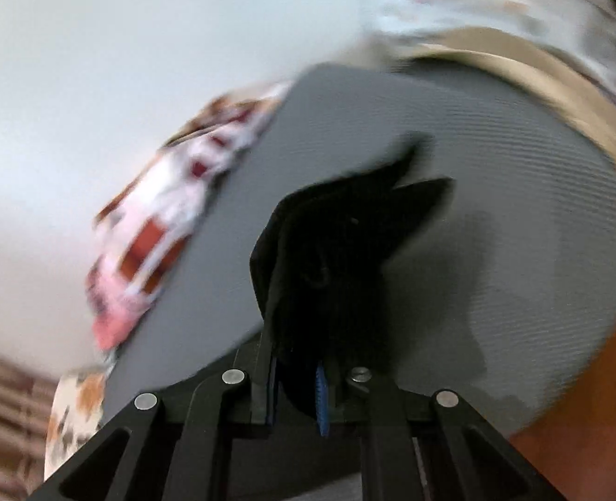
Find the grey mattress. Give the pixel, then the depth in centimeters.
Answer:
(526,192), 15.5 centimeters

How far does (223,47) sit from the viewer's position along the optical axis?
493 millimetres

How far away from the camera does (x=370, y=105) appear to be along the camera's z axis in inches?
12.35

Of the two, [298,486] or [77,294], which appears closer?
[298,486]

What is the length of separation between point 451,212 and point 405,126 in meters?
0.116

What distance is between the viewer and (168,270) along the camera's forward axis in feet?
1.829

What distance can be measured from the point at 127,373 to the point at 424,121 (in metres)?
0.827

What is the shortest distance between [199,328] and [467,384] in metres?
0.370

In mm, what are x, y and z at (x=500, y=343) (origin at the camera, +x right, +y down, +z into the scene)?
(119, 56, 140)

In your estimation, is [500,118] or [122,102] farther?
[122,102]

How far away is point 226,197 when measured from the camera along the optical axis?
505 millimetres

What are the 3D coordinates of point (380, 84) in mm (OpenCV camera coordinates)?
(96, -210, 313)

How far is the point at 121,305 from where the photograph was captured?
22.04 inches

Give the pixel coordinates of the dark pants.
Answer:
(331,257)

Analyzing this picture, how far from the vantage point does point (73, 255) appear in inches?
24.77

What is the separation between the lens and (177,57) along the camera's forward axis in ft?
1.549

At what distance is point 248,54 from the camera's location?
0.521m

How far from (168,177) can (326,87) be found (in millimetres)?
351

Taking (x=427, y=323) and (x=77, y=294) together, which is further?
(x=77, y=294)
